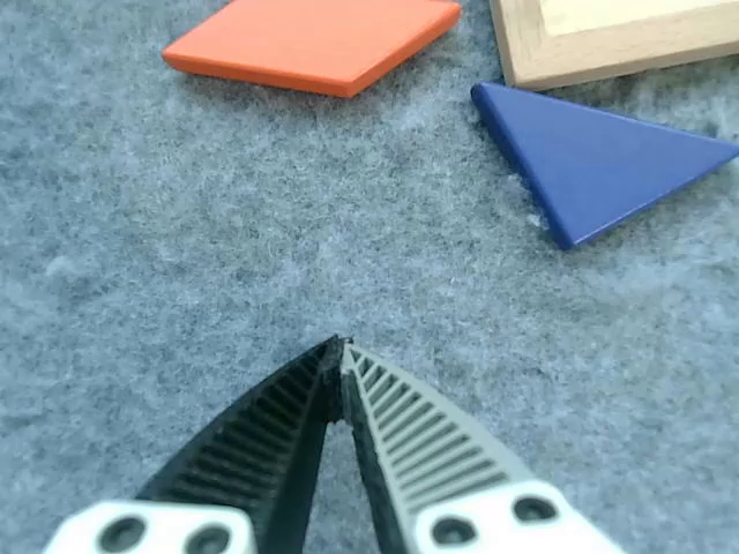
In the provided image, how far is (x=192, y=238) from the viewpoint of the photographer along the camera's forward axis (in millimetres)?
136

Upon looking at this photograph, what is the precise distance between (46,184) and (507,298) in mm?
124

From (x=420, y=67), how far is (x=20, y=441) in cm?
14.1

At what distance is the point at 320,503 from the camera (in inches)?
5.12

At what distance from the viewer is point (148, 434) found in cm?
13.4

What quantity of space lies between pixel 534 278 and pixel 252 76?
86 mm

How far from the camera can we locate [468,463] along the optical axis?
84mm

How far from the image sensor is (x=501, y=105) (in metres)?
0.123

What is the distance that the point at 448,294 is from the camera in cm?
12.9

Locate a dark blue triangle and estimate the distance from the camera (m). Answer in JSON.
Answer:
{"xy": [599, 162], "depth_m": 0.120}

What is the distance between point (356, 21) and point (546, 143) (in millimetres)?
54

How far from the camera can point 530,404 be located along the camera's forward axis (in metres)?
0.126

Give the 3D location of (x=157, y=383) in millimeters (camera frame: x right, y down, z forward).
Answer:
(-54, 27, 134)

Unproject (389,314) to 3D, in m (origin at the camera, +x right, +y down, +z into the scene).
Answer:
(0.005, 0.009, 0.130)

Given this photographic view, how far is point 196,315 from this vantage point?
13.4 centimetres

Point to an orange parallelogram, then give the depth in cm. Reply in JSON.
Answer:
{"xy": [311, 40], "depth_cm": 12.6}
